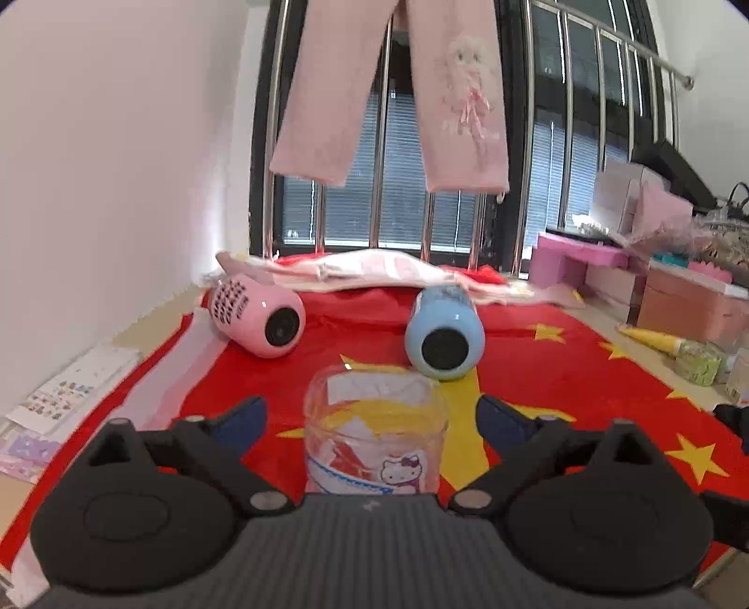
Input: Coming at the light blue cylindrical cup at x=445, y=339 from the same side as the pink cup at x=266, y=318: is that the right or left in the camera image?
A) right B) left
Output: B
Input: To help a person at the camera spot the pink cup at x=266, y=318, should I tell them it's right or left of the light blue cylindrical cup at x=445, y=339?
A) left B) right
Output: A
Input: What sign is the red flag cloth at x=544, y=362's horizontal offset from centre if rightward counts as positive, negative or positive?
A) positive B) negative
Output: A
